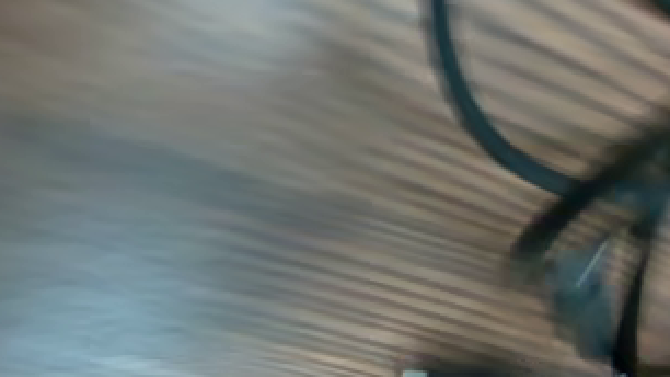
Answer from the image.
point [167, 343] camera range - 15.7cm.
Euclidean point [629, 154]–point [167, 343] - 11.0cm.
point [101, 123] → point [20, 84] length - 1.7cm.
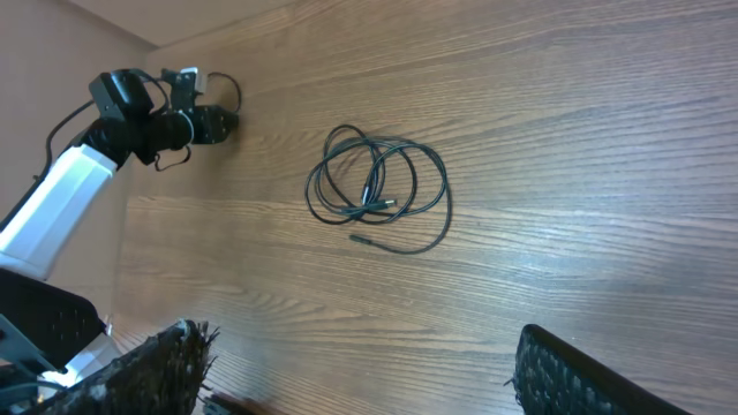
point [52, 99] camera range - 79.9cm.
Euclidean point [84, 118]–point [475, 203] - 89.1cm.
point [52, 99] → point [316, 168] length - 64.1cm.
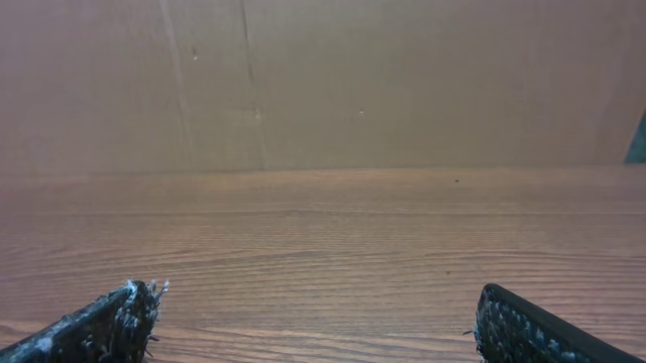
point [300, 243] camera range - 42.8cm.
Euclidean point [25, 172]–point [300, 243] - 70.0cm.
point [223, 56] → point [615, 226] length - 63.4cm.
